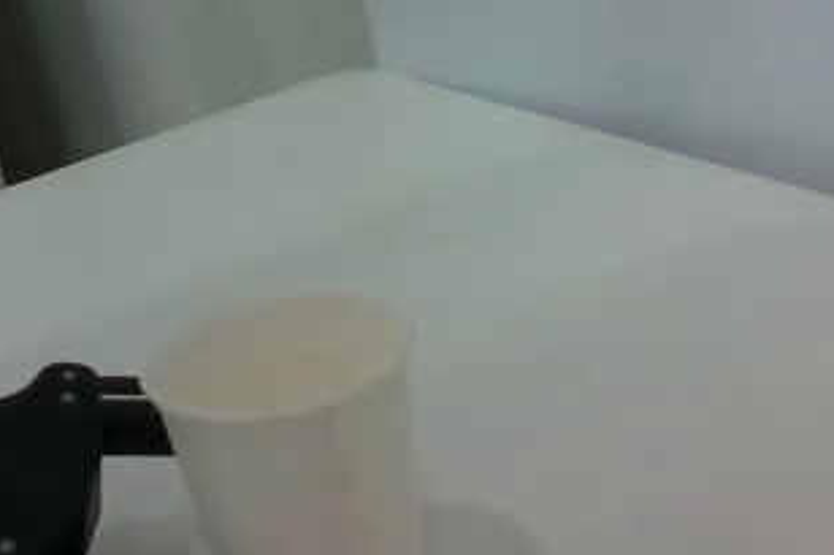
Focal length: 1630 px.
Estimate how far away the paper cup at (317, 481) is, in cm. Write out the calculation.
Physical size: about 5.9 cm
Endpoints: (194, 492), (420, 472)
Size in pixels = sqrt((420 - 194)^2 + (492 - 472)^2) = 227 px
Depth = focal length * physical size / size in pixels = 1630 * 5.9 / 227 = 42.4 cm
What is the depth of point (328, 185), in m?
0.761
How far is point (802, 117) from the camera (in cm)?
63.6
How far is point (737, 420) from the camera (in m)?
0.502
